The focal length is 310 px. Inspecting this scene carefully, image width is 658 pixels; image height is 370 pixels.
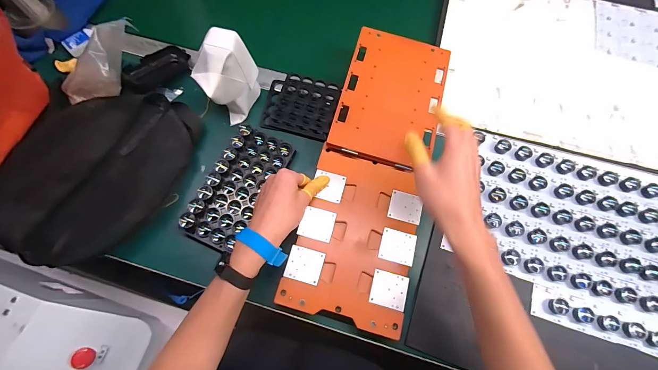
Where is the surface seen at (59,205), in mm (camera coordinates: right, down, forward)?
(-393, 30, 446)

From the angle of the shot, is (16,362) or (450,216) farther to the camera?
(16,362)

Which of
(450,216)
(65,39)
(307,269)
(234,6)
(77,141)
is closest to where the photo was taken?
(450,216)

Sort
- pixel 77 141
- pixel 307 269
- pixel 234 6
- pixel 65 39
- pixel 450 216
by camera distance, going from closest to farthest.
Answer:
1. pixel 450 216
2. pixel 307 269
3. pixel 77 141
4. pixel 65 39
5. pixel 234 6

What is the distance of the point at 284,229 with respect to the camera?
0.383 meters

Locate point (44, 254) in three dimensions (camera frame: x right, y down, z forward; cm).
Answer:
(-39.7, 9.7, 42.7)

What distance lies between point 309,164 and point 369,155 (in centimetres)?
10.6

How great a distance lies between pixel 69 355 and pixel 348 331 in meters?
0.419

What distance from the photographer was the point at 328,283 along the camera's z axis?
0.416 m

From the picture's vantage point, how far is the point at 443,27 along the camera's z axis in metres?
0.603

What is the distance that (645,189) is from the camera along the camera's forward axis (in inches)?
19.03

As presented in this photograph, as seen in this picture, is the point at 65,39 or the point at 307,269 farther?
the point at 65,39

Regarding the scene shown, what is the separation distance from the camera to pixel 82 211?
0.449m

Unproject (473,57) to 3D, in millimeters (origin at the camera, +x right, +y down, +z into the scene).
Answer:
(276, -243, 584)

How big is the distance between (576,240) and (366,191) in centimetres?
32.6

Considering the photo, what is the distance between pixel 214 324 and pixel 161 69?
0.457m

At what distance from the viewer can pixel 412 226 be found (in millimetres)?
444

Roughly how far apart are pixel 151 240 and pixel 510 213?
21.65 inches

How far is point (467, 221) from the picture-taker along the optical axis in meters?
0.314

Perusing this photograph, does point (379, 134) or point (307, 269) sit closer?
point (307, 269)

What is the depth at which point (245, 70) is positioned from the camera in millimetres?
475

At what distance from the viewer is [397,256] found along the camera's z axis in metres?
0.426

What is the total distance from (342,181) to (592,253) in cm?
38.2
